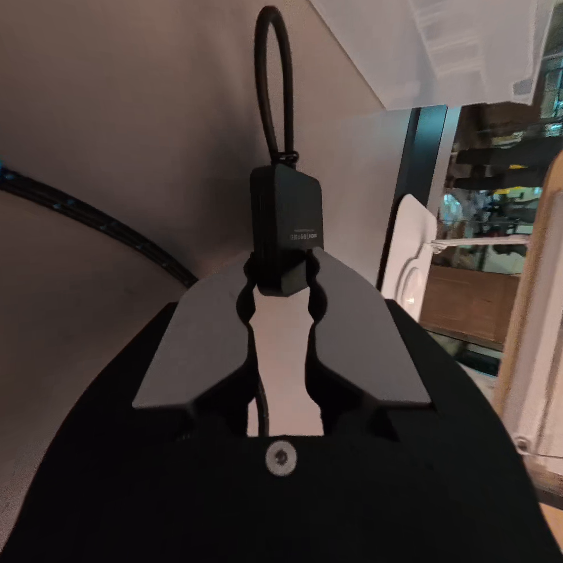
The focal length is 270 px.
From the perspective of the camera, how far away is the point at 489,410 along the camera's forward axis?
0.203ft

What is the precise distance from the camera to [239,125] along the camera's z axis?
13.8 cm

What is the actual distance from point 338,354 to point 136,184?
0.10 m

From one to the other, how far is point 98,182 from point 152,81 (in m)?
0.05

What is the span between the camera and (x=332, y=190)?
207mm

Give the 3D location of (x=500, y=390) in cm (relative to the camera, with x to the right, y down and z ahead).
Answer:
(18.7, 9.3, 23.2)

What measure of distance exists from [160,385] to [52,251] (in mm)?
68

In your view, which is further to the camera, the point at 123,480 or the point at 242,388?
the point at 242,388

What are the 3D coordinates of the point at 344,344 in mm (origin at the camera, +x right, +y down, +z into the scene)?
(18, 18, 79)

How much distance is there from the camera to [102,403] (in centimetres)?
6.5

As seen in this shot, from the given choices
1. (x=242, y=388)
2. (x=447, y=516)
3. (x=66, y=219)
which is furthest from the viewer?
(x=66, y=219)

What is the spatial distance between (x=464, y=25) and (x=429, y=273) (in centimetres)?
262.9

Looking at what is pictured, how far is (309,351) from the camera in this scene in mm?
79

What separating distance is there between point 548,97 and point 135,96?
4.48 metres

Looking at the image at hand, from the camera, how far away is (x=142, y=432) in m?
0.06

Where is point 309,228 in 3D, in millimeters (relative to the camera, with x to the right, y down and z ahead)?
(15, -28, 140)

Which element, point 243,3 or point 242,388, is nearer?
point 242,388

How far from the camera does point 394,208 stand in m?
0.30

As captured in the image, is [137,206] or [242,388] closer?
[242,388]

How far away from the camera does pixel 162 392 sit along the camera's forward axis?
0.221ft

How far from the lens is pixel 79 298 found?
0.344ft

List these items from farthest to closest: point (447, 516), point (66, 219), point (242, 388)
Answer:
point (66, 219)
point (242, 388)
point (447, 516)

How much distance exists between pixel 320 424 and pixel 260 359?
0.416 feet
